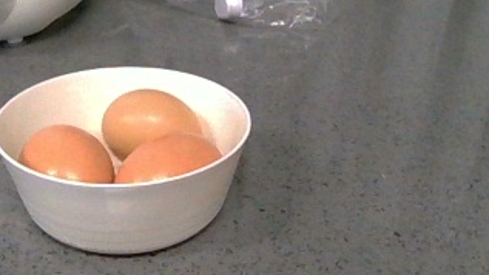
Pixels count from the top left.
### How about the bowl at (139, 217), does it exceed 20 cm across?
No

### So how far away from us is the egg at (60, 150) in this picture? I need it in centimeters.
About 26.8 cm

### What's the range from the camera to the bowl at (139, 217)? I need it in centimeters.
About 25.0 cm

### what is distance between the egg at (60, 150) and the bowl at (139, 217)
I need it in centimeters.
About 4.9 cm

